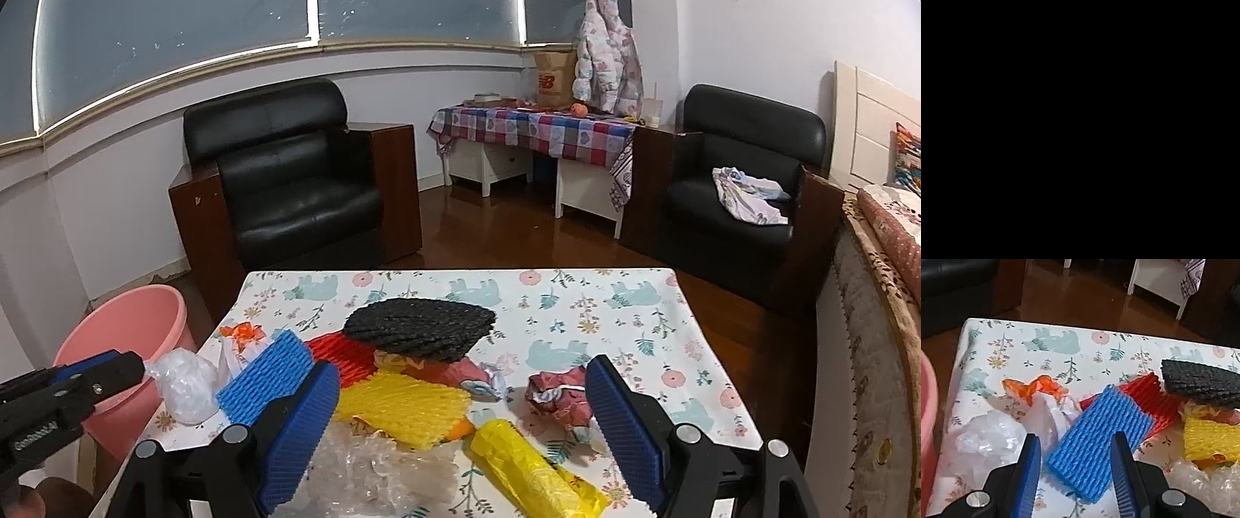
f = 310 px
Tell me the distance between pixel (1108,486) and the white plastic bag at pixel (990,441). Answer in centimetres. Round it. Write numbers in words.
Ten centimetres.

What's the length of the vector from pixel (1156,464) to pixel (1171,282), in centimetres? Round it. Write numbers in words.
One hundred fifty-nine centimetres.

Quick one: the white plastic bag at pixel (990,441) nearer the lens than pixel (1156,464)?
Yes.

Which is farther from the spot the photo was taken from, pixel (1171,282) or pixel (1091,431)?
Pixel (1171,282).

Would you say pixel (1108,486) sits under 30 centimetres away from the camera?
Yes.

